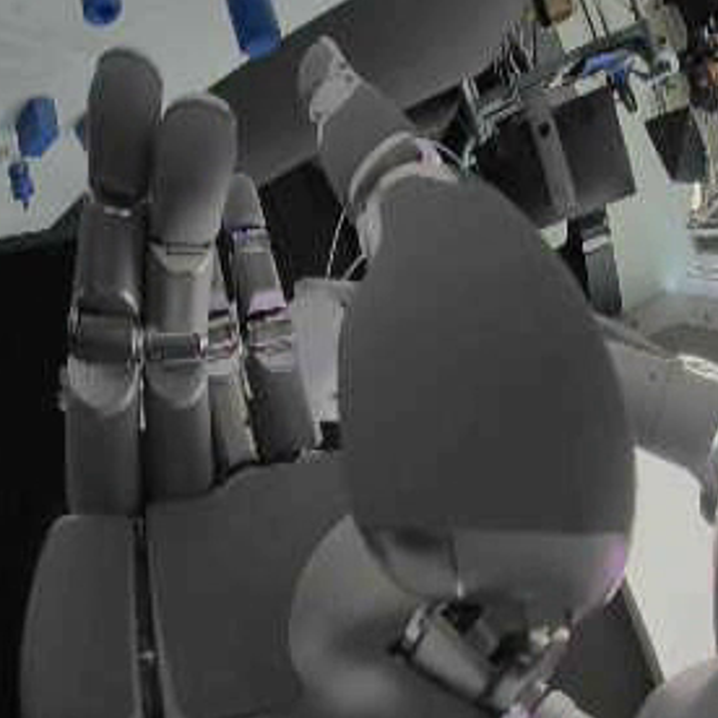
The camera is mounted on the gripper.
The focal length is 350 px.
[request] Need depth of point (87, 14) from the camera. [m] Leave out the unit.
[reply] 0.059
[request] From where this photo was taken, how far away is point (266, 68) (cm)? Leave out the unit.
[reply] 20.7
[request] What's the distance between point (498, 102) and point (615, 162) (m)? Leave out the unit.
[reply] 0.402
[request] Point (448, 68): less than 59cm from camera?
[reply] Yes.
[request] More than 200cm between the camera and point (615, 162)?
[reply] No.
